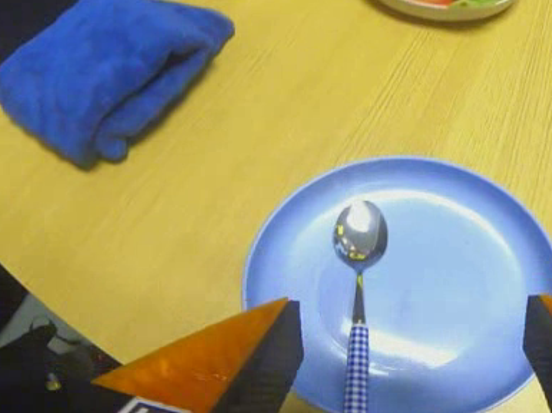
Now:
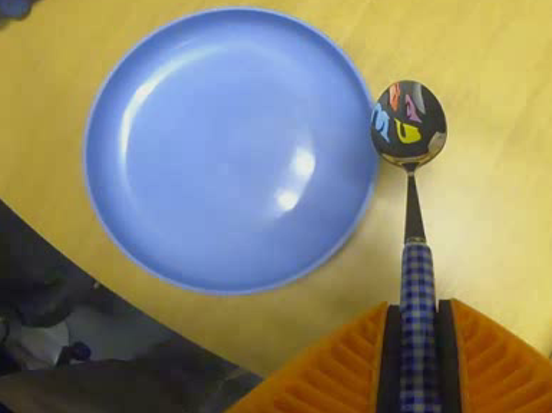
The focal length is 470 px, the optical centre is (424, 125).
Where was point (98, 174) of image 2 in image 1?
hidden
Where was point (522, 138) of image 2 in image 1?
out of view
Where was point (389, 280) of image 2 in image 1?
out of view
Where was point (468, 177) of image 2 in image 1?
out of view
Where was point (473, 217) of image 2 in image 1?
out of view
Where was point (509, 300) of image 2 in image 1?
out of view
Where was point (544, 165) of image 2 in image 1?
out of view
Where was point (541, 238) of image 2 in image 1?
out of view
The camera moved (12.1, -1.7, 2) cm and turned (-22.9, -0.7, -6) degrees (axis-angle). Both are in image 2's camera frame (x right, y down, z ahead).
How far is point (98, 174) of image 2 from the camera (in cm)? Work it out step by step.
Same point in image 1: hidden, so can't triangulate
Depth by eye: about 26.4 cm
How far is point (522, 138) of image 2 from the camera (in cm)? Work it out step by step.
Same point in image 1: out of view, so can't triangulate
Depth by eye: about 34.2 cm
